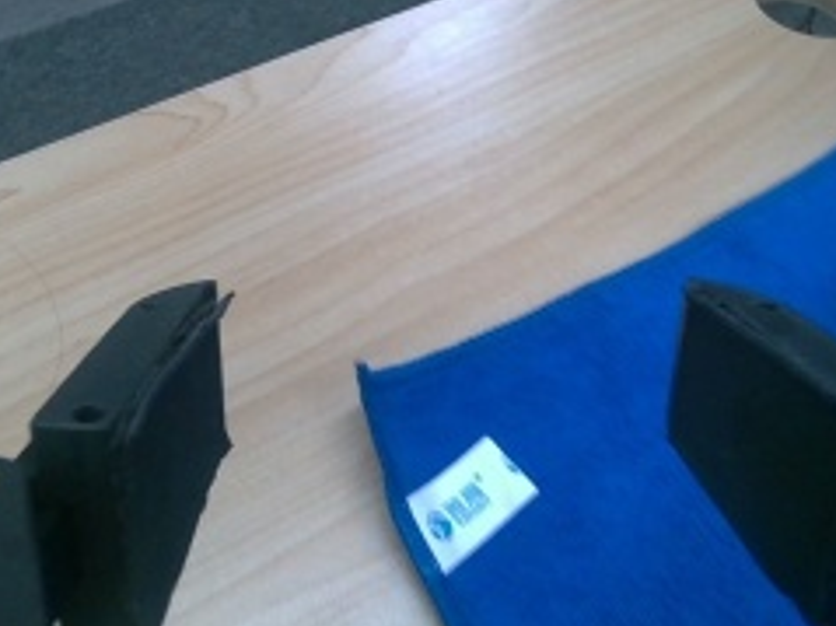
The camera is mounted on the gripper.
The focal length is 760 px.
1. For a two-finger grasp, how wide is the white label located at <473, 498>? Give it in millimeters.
20 mm.
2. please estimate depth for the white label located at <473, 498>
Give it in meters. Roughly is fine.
0.20 m.
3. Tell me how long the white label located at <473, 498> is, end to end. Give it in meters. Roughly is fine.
0.03 m.
